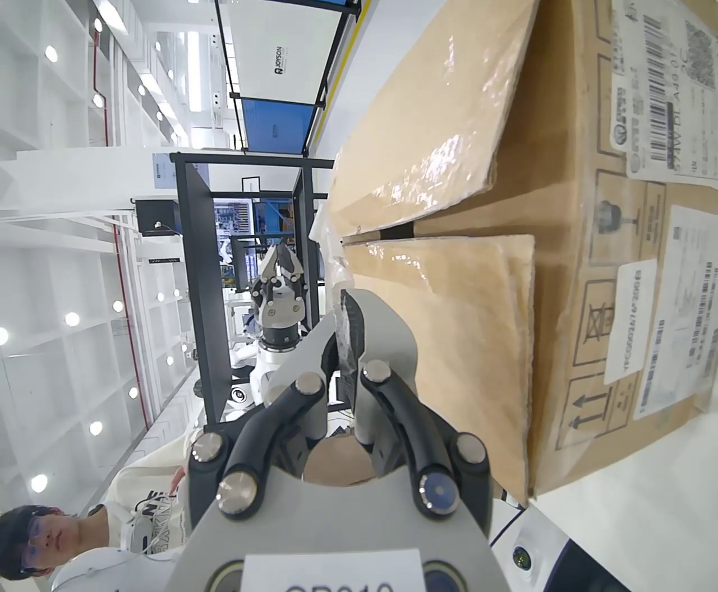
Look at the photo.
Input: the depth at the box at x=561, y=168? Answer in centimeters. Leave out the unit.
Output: 8.9
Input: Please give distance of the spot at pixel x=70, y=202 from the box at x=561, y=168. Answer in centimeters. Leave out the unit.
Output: 435.1
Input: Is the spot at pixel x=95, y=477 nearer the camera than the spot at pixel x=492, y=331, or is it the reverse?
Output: spot at pixel x=492, y=331
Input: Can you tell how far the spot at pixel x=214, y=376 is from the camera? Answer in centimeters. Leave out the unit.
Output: 77.4
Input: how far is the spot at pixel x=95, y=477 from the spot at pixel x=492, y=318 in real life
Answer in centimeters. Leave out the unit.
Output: 527.3
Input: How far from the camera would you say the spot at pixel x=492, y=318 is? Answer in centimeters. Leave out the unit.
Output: 11.4
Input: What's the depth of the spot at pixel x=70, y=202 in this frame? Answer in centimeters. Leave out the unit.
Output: 284.5
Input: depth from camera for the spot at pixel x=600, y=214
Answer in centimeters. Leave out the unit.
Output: 8.8
